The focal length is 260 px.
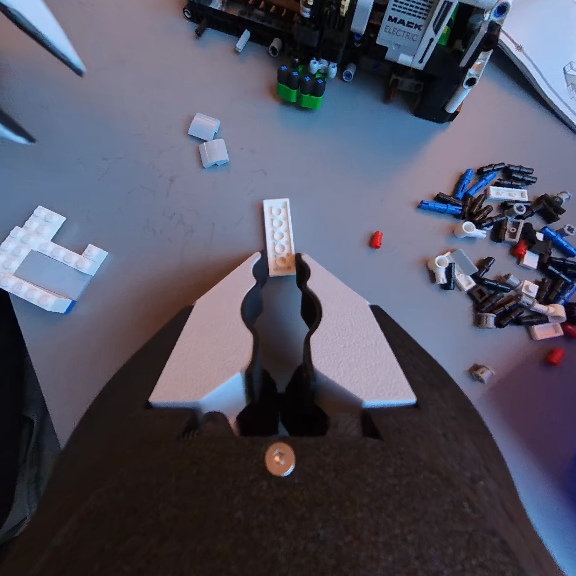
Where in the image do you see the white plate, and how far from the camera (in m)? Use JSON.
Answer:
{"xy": [278, 234], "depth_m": 0.154}

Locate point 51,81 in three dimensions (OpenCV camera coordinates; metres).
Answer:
(-0.166, -0.145, 0.174)

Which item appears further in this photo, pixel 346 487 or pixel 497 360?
pixel 497 360

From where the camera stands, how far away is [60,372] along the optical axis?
137 millimetres

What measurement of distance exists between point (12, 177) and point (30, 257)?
0.210ft

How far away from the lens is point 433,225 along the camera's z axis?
0.16 m

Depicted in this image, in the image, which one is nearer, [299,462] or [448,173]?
[299,462]

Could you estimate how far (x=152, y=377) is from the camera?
0.227 ft

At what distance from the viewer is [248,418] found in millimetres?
136

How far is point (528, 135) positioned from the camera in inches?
6.99

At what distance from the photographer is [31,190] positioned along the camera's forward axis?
0.16m

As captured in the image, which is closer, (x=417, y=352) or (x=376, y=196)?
(x=417, y=352)

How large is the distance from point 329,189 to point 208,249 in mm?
86

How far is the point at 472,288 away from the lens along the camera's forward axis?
0.499 feet

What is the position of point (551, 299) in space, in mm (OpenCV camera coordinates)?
(151, 6, 150)

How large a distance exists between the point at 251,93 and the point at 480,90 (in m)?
0.17

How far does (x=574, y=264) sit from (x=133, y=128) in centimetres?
28.8

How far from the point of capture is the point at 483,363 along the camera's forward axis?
0.15 m
